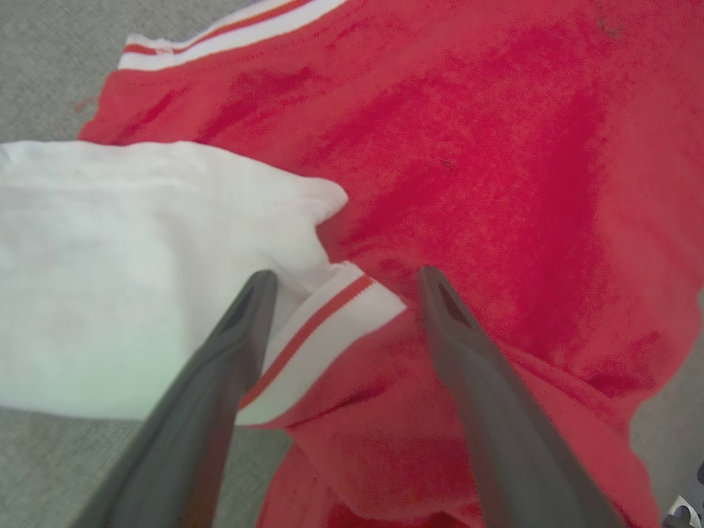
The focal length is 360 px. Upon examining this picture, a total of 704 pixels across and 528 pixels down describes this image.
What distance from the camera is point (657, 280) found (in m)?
0.118

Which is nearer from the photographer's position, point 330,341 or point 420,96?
point 330,341

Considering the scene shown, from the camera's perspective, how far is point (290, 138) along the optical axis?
12.7 centimetres

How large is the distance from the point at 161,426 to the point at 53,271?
73 mm

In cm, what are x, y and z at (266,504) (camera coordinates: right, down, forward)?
(-2.8, 7.9, 11.8)

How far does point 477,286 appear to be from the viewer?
12.5 cm

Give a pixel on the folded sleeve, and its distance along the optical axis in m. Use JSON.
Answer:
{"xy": [81, 257], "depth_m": 0.106}

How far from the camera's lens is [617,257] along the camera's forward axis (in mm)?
117

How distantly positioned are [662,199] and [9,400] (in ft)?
0.723

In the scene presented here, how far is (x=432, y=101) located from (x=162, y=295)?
0.371ft

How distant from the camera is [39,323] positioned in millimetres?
99

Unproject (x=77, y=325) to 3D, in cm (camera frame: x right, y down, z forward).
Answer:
(-7.6, 1.7, 9.9)

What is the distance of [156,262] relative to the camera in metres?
0.104

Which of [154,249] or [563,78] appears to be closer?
[154,249]

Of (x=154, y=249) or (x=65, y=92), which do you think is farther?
(x=65, y=92)

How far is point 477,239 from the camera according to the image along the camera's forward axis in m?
0.128

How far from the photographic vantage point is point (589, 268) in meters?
0.118
